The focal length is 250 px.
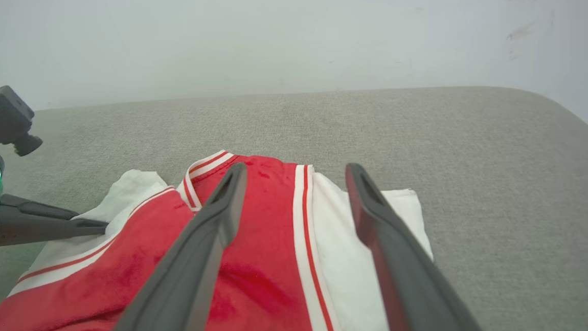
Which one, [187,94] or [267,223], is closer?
[267,223]

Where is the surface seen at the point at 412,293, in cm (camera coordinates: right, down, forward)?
(2.9, 3.1, 6.2)

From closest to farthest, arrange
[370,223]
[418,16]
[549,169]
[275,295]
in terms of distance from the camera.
[370,223]
[275,295]
[549,169]
[418,16]

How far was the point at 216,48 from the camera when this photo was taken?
1.709 feet

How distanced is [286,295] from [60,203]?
0.264 metres

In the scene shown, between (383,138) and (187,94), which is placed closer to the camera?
(383,138)

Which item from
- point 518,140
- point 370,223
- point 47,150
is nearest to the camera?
point 370,223

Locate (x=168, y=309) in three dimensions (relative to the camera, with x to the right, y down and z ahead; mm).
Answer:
(-29, 33, 57)

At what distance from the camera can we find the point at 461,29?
463 mm

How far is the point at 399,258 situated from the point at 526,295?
6.76 inches

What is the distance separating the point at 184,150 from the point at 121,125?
15.0 centimetres

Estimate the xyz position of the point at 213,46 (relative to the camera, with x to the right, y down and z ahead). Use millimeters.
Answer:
(-170, -253, 518)

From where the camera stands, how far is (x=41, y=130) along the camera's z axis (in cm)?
38.9

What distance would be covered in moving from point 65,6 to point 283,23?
0.456 m

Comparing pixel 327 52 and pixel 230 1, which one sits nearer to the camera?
pixel 230 1

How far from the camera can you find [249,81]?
56.7 cm

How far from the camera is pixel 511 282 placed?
0.171m

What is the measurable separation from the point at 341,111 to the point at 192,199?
220mm

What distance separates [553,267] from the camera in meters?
0.175

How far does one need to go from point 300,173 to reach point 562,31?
24.17 inches

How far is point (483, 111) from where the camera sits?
0.320 meters

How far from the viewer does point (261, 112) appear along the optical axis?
1.174 ft

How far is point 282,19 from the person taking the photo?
0.474 metres
